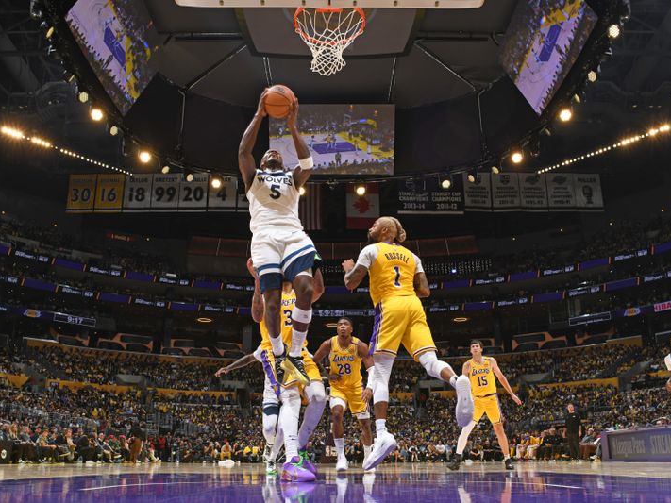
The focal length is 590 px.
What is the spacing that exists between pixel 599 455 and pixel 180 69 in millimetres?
15743

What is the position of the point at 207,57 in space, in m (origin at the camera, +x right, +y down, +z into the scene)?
(-3.42, -5.18, 15.61)

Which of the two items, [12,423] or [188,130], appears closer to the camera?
[188,130]

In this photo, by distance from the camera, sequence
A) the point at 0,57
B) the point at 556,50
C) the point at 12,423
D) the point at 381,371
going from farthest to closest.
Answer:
the point at 0,57 → the point at 12,423 → the point at 556,50 → the point at 381,371

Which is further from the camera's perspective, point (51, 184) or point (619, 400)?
point (51, 184)

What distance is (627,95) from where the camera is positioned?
27064 mm

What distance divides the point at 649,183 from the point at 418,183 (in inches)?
788

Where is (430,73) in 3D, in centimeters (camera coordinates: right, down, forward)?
(262, -491, 1618)

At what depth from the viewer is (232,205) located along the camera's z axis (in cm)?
2845

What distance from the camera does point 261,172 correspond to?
5185 mm

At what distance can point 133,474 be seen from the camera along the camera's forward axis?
6.86 meters

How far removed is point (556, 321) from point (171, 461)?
86.8 feet

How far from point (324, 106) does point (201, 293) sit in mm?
26649

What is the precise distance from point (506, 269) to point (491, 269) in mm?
1106

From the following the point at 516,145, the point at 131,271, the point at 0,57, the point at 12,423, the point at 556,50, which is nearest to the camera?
the point at 556,50

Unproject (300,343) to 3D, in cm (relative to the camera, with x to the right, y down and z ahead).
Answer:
(-31, 81, 515)

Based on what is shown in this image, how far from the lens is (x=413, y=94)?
17.1m

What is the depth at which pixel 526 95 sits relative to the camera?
1464cm

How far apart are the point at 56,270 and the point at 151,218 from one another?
696cm

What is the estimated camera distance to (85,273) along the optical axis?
122ft

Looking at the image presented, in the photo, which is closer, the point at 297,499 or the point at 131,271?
the point at 297,499

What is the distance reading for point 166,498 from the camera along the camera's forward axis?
119 inches

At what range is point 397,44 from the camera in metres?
14.6
